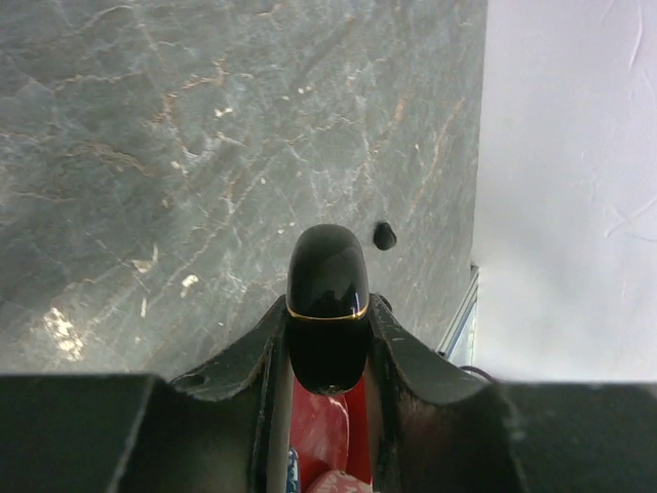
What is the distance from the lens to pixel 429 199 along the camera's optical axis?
0.435 meters

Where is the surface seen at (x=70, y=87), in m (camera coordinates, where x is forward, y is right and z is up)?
(0.124, -0.082, 0.050)

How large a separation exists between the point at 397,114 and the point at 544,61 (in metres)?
0.320

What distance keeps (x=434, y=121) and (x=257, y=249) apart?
0.271m

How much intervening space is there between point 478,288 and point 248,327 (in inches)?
25.17

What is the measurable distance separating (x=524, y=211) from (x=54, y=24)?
647 millimetres

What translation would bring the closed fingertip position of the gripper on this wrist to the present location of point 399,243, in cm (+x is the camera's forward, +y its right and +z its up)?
(23.8, 6.5, 2.2)

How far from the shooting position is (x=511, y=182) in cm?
62.2

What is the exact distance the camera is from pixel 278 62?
19.9 cm

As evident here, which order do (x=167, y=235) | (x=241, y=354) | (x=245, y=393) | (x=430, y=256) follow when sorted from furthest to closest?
(x=430, y=256), (x=167, y=235), (x=241, y=354), (x=245, y=393)

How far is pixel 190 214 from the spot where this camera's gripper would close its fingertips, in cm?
7.2

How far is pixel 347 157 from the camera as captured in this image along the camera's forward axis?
0.273 meters

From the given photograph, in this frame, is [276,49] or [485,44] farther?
[485,44]

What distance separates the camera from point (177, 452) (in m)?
0.040

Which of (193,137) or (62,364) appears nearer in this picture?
(62,364)

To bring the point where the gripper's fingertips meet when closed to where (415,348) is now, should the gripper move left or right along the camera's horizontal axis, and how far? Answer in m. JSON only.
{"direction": "right", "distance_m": 0.020}

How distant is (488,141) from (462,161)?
116mm

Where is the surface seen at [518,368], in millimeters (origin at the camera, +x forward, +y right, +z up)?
(825, 381, -249)

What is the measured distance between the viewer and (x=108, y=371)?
0.153 meters

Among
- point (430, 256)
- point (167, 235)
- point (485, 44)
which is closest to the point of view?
point (167, 235)

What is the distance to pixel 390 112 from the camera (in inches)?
12.43

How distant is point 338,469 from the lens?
34.5cm

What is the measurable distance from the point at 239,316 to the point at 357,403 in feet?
0.545

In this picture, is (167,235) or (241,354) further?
(167,235)

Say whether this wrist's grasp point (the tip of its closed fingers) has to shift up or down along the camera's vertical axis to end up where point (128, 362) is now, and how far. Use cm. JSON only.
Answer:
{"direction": "down", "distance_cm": 2.7}

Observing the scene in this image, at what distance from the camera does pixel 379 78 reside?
0.953ft

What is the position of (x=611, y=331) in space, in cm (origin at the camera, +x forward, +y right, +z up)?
(68.0, 47.3, -14.3)
